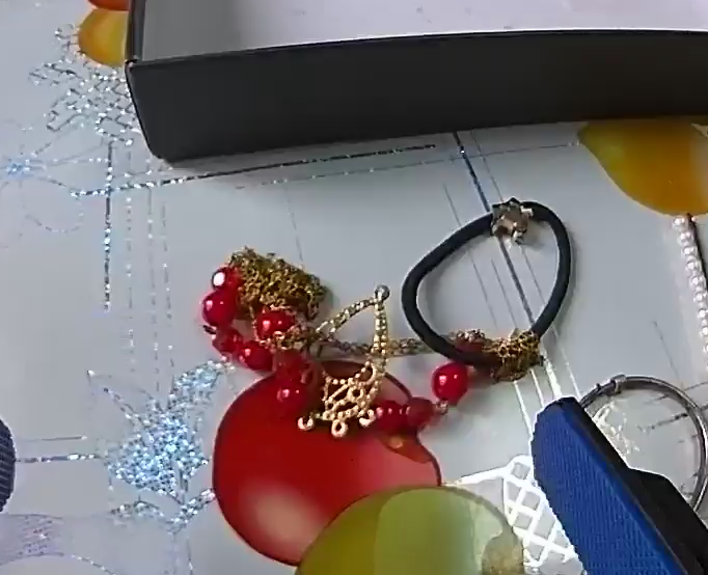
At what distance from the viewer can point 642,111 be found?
8.34 inches

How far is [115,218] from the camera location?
18.0cm

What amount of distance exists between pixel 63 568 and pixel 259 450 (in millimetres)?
55

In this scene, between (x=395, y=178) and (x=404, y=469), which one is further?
(x=395, y=178)

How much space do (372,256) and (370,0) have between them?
121mm

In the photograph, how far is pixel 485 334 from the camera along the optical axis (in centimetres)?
16.7

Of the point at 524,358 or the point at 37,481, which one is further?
the point at 524,358

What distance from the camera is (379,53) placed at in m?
0.168

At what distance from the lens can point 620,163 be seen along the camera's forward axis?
0.667 feet

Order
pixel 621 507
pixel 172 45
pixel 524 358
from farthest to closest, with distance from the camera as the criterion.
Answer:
1. pixel 172 45
2. pixel 524 358
3. pixel 621 507

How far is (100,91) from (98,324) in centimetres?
9.5

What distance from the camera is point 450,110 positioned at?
195 mm

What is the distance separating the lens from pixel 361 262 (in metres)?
0.177

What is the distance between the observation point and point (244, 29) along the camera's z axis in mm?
225

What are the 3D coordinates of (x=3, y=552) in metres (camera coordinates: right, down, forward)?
(-0.081, 0.066, 0.127)

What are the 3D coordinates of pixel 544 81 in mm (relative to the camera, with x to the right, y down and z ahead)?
(62, -64, 190)

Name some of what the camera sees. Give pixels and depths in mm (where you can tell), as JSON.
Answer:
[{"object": "pearl pin", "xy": [704, 317], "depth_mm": 171}, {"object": "black tray box", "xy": [482, 73], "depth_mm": 182}, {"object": "black hair tie", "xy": [487, 285]}]

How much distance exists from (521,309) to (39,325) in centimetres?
13.2
